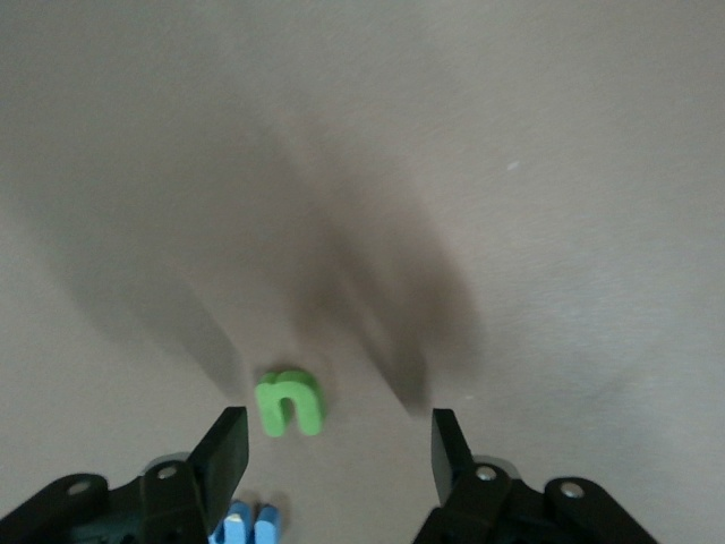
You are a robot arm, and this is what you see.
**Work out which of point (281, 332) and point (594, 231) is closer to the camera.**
Pretty sure it's point (594, 231).

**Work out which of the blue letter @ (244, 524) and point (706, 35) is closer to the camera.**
Pretty sure it's point (706, 35).

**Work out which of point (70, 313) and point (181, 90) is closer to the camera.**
Pretty sure it's point (181, 90).

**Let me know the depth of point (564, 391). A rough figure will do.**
Its depth is about 16 centimetres.

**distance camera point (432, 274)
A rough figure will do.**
Point (432, 274) sits about 15 centimetres away.

